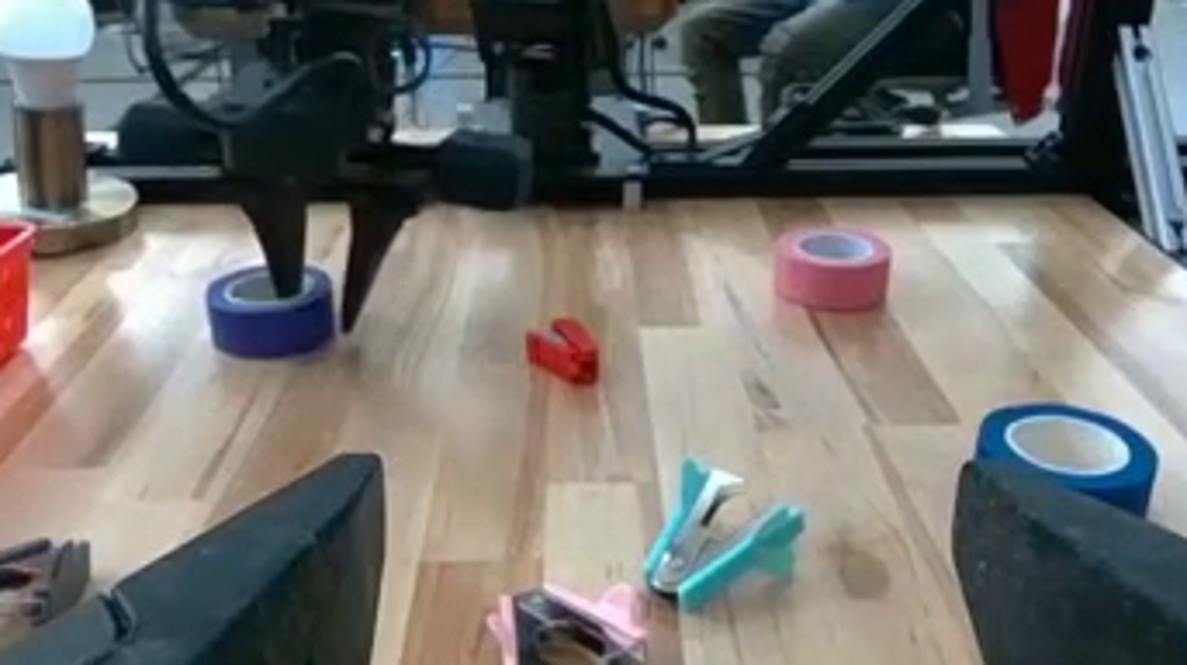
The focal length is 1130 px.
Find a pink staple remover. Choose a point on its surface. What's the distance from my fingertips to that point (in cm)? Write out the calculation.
Where the fingertips would meet: pixel (679, 534), depth ≈ 11.0 cm
Pink staple remover: pixel (548, 614), depth ≈ 35.0 cm
Ahead = object depth - fingertip depth = 35.0 - 11.0 = 24.0 cm
Right of the fingertips ≈ -1.9 cm
Down from the fingertips ≈ 6.7 cm
Distance = √(ahead² + right² + down²) = √(24.0² + (-1.9)² + 6.7²) = 25.0 cm
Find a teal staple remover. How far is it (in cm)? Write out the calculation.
Pixel: (693, 562)
Edge pixels: (667, 525), (790, 573)
Size in the image = √((790 - 667)² + (573 - 525)²) = 132 px
Real size ≈ 4.5 cm
Distance from the camera = focal length × real size / size in the image = 1130 × 4.5 / 132 = 38.5 cm
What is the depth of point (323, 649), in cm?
8.7
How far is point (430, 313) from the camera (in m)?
0.59
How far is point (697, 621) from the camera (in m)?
0.36
